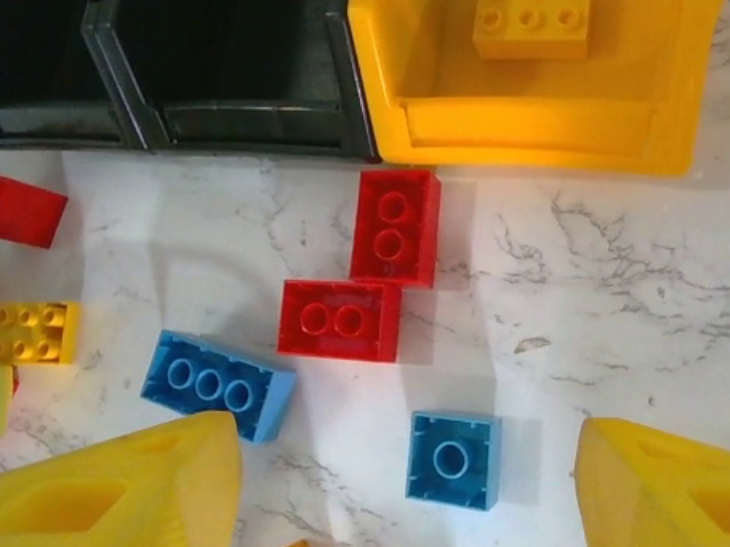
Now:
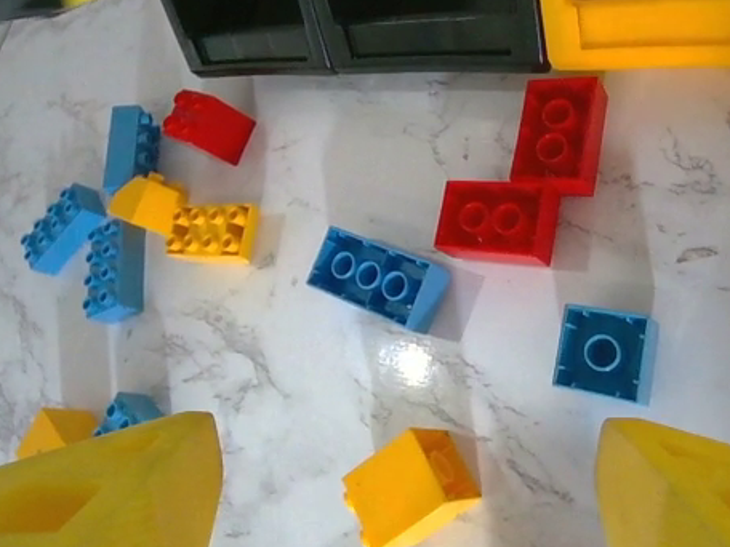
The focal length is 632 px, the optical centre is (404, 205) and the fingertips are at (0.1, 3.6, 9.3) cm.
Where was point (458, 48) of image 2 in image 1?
[285, 137]
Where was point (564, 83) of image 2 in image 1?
[397, 176]
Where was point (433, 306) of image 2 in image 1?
[280, 413]
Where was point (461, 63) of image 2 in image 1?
[290, 151]
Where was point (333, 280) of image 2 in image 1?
[171, 391]
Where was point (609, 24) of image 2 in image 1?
[436, 123]
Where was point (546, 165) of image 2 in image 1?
[385, 262]
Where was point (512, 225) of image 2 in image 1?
[355, 328]
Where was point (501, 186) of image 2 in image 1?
[341, 285]
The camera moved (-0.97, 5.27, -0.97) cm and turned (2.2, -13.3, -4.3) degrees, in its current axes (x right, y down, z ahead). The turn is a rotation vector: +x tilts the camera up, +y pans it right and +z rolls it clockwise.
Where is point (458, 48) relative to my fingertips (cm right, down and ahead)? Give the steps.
Match in image 1: (285, 137)
Lens distortion: small
With the camera's turn undone = (285, 137) rotated by (-2.2, 13.3, 4.3) degrees = (438, 159)
Disparity in y = 159 - 48 = 111 px
Pixels from centre = 159 - 205 = -46 px
Depth = (focal length * move down - pixels from centre * move ahead) / disparity = (632 * 5.27 - (-46) * (-0.97)) / 111 = (3330.64 - 44.62) / 111 = 3286.02 / 111 = 29.6 cm
Right of the camera = (x - centre x) * depth / focal length = (458 - 404) * 29.6 / 632 = 2.5 cm
Down from the camera = (y - centre y) * depth / focal length = (48 - 205) * 29.6 / 632 = -7.4 cm
From the fingertips = (right, down, depth) - fingertips = (2.5, -7.4, 29.6) - (0.1, 3.6, 9.3) = (2.4, -11.0, 20.3) cm
Between the fingers? no
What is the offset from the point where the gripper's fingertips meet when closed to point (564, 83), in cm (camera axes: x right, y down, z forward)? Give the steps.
Match in image 1: (397, 176)
Lens distortion: small
With the camera's turn undone = (397, 176) rotated by (-2.2, 13.3, 4.3) degrees = (547, 205)
Disparity in y = 205 - 83 = 122 px
Pixels from centre = 205 - 205 = 0 px
Depth = (focal length * move down - pixels from centre * move ahead) / disparity = (632 * 5.27 - 0 * (-0.97)) / 122 = (3330.64 - 0) / 122 = 3330.64 / 122 = 27.3 cm
Right of the camera = (x - centre x) * depth / focal length = (564 - 404) * 27.3 / 632 = 6.9 cm
Down from the camera = (y - centre y) * depth / focal length = (83 - 205) * 27.3 / 632 = -5.3 cm
From the fingertips = (right, down, depth) - fingertips = (6.9, -5.3, 27.3) - (0.1, 3.6, 9.3) = (6.8, -8.9, 18.0) cm
Between the fingers? no
